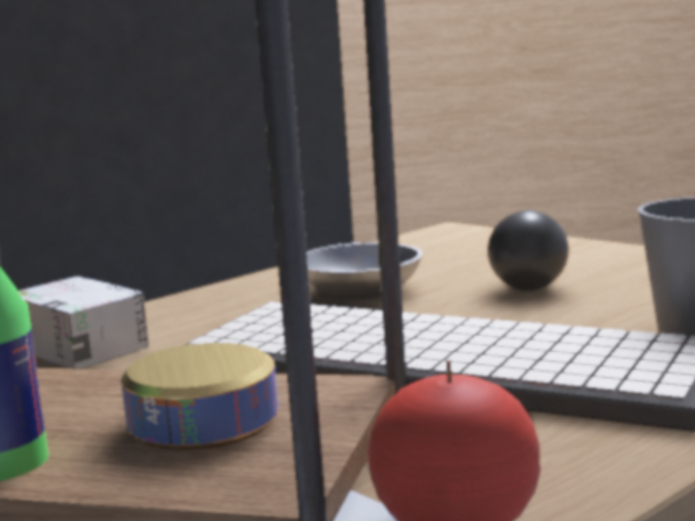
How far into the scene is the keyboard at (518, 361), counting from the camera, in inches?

It's about 26.0 inches away.

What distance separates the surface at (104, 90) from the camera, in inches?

Roughly 42.1 inches from the viewpoint.

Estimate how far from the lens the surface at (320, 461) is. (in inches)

Looks like 17.8 inches.

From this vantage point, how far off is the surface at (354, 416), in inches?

About 22.7 inches.

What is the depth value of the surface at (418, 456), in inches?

The depth is 17.3 inches.

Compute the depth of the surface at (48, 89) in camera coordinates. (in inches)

Its depth is about 40.4 inches.

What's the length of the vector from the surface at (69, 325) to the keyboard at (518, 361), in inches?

Just about 12.6 inches.

